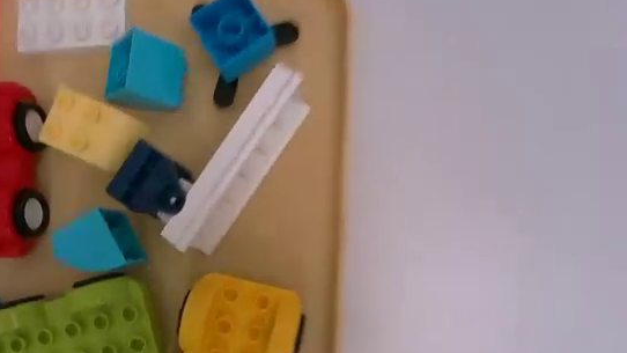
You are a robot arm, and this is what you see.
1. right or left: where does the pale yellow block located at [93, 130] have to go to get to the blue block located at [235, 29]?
Right
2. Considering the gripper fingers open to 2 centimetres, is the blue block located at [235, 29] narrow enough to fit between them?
Nope
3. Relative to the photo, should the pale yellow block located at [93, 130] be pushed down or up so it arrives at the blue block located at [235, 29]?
Up
